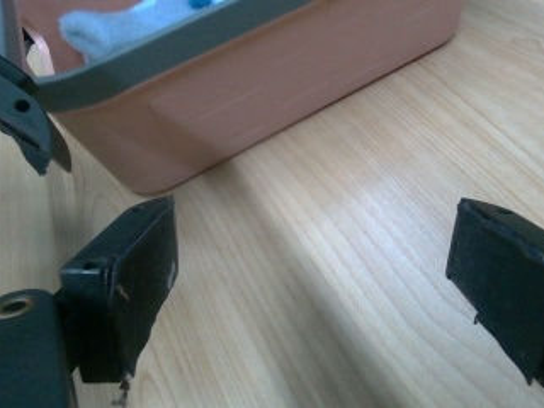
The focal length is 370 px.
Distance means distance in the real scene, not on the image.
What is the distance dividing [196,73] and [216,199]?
0.228ft

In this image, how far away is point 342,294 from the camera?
16.3cm

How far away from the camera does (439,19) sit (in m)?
0.22

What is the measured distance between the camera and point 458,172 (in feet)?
0.61

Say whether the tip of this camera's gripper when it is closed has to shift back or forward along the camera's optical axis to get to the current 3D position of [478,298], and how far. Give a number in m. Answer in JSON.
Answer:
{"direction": "back", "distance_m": 0.029}

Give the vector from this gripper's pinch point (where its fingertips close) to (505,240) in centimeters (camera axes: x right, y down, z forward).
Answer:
(3.7, 0.1, -3.9)

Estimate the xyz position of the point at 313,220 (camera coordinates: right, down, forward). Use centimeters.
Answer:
(2.1, 0.8, 18.8)

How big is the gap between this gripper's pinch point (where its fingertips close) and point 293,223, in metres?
0.08

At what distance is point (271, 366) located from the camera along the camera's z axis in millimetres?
152

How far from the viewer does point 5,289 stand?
0.662 feet

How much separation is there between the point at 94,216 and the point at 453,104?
221 millimetres

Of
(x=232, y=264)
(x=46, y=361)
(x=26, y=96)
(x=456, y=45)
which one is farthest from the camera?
(x=456, y=45)

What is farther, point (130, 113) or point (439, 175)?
point (439, 175)

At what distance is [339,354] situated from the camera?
14.9cm

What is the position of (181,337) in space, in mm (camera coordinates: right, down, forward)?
(-41, 60, 167)

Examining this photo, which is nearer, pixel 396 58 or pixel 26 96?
pixel 26 96

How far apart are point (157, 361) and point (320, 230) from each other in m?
0.10

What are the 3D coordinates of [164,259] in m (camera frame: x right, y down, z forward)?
(-0.024, 0.013, 0.084)

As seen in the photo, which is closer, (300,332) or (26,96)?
(26,96)

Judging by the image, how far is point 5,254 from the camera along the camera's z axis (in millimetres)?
217

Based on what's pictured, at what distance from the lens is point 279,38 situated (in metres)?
0.18

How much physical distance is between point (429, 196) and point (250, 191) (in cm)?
9.3

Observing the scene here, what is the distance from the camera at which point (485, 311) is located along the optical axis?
3.20 inches

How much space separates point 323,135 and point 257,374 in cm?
13.6

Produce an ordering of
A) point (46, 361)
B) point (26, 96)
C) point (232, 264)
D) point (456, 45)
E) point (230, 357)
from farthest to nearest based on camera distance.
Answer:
point (456, 45)
point (232, 264)
point (230, 357)
point (26, 96)
point (46, 361)

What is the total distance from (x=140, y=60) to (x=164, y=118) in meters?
0.03

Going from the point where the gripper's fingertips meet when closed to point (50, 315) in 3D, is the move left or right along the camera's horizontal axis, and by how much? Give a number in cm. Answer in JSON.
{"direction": "left", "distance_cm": 4.4}
